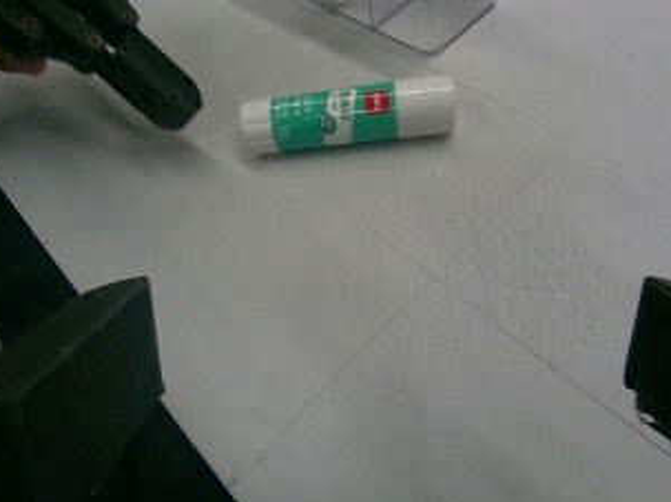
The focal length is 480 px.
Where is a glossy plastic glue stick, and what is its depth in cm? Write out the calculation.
Pixel: (404, 107)
Edge pixels: (242, 127), (453, 103)
Size in pixels = √((453 - 242)² + (127 - 103)²) = 212 px
True size ≈ 9.5 cm
Depth = focal length × true size / size in pixels = 480 × 9.5 / 212 = 21.5 cm
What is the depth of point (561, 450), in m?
0.16
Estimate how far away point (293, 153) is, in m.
0.23
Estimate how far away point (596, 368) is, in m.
0.17
